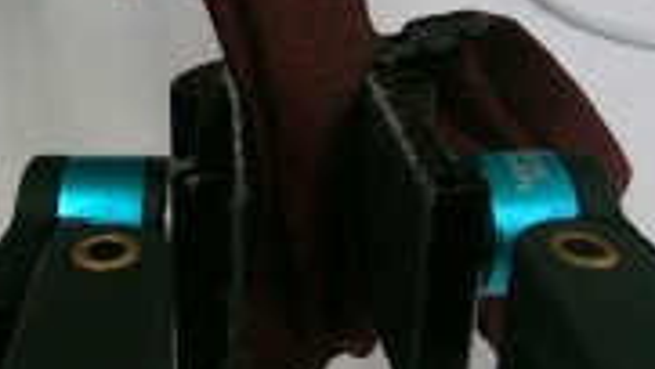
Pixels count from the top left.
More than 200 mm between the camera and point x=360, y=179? no
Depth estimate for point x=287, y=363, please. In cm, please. 10.8 cm
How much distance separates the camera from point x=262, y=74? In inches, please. 3.8 in
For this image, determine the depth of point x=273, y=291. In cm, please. 10.2 cm
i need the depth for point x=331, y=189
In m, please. 0.099 m
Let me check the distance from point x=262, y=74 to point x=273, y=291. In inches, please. 1.1 in
